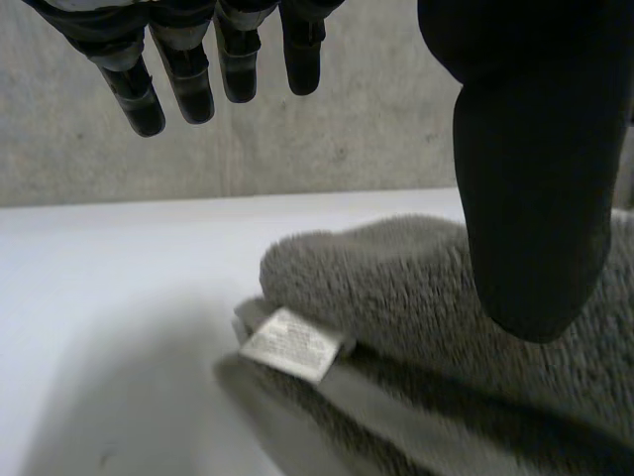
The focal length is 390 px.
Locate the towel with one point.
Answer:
(417, 327)

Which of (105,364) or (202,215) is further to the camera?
(202,215)

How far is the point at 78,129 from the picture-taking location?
0.552 m

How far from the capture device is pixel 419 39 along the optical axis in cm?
72.0

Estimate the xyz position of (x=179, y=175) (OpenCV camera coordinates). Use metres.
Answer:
(-0.222, -0.107, 0.625)

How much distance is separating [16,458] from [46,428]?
15 millimetres

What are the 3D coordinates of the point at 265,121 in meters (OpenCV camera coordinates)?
(-0.088, -0.202, 0.654)

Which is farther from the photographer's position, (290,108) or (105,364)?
(290,108)

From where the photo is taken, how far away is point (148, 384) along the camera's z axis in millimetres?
199

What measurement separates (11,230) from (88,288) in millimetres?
227

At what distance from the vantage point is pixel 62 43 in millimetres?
516

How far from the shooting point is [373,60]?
27.48 inches

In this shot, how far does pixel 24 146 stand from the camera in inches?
20.95

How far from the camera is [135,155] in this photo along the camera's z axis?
1.937 ft

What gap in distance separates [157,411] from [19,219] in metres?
0.453

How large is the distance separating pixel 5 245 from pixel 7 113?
0.222 m

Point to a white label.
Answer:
(293, 342)

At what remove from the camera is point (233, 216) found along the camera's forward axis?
553mm

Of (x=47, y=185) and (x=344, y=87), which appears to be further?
(x=344, y=87)
